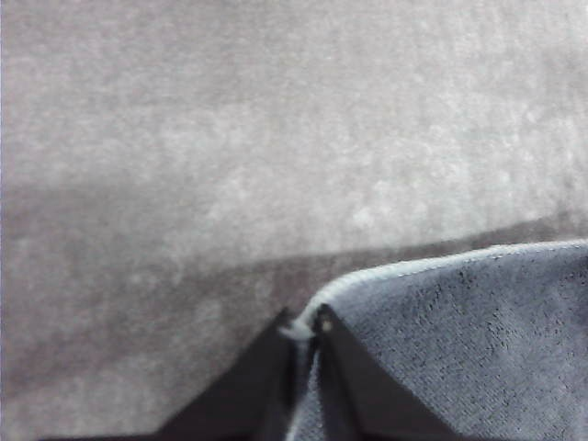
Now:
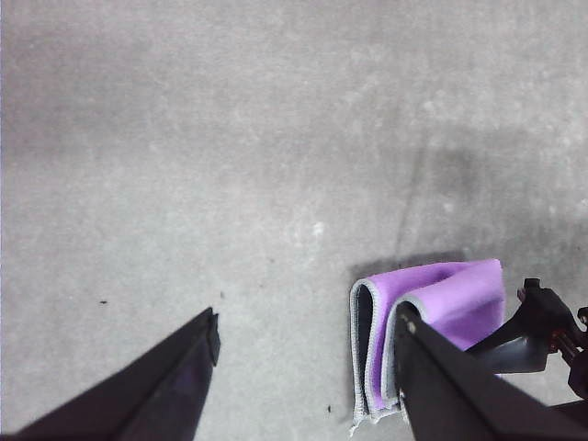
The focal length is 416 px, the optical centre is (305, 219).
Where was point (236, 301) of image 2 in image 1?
out of view
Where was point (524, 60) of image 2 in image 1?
[500, 99]
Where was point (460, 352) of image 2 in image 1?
on the gripper
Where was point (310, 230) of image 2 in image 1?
out of view
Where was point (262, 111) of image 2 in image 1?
out of view
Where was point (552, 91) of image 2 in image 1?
[544, 143]
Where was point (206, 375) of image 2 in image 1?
on the gripper
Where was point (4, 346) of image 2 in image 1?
out of view
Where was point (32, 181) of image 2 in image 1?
out of view
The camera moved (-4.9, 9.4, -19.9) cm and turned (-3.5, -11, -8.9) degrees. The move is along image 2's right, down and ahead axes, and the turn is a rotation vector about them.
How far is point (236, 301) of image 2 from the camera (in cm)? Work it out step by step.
Same point in image 1: out of view, so can't triangulate
Estimated depth ~ 29.8 cm
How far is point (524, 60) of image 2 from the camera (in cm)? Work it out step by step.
Same point in image 1: (500, 99)
Lens distortion: small
Corrected for the turn = (500, 99) rotated by (3.5, 11, 8.9) degrees = (635, 97)
Shift in x = 635 - 524 = 111 px
Pixels from centre = 635 - 305 = 330 px
Depth = (focal length * move right - pixels from centre * move ahead) / shift = (416 * (-4.9) - 330 * (-19.9)) / 111 = (-2038.4 - (-6567)) / 111 = 4528.6 / 111 = 40.8 cm
